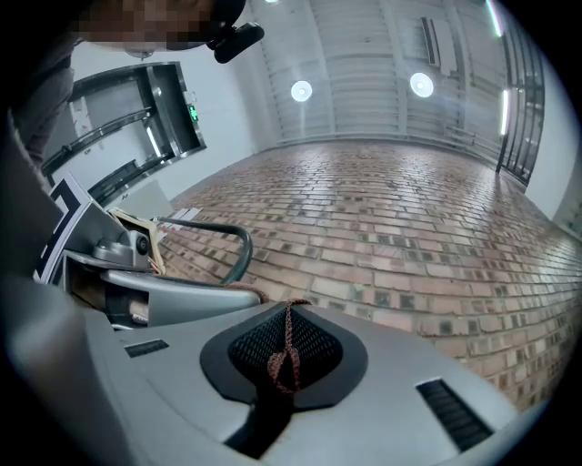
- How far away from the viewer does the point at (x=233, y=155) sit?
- Somewhere near 2813 mm.
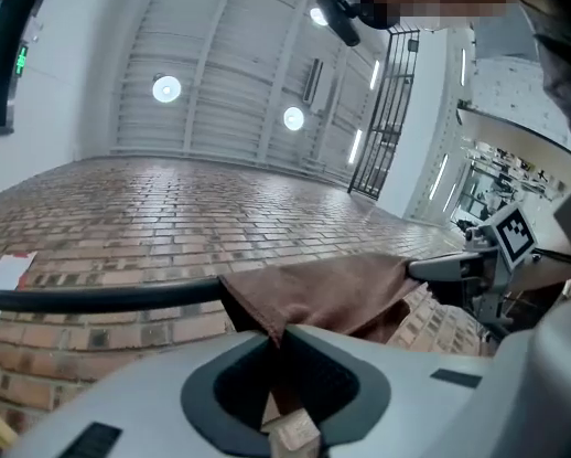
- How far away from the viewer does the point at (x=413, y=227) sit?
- Somewhere near 2430 mm.
